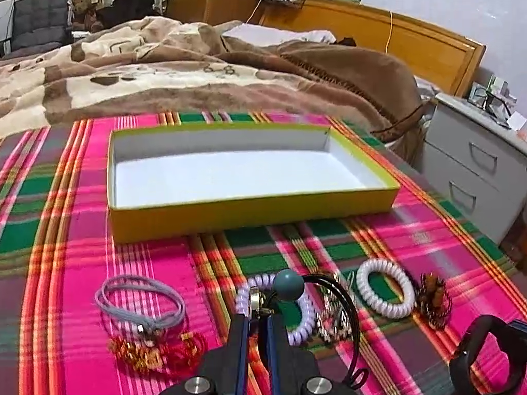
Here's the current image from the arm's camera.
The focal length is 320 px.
How broad is the teal bead, in centimeters? Number only.
1.4
Find the distance between the teal bead and the camera. Report lengths in centimeters. Number only.
13.6
